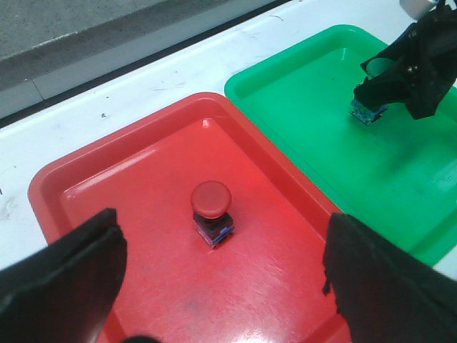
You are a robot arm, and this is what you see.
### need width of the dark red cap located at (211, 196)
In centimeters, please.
About 3.6 cm.

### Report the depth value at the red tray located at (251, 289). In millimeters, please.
About 345 mm.

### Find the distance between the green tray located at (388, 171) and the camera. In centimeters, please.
About 42.5 cm.

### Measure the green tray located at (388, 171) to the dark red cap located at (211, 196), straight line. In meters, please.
About 0.234 m.

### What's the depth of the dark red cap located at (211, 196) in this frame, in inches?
About 12.5 in.

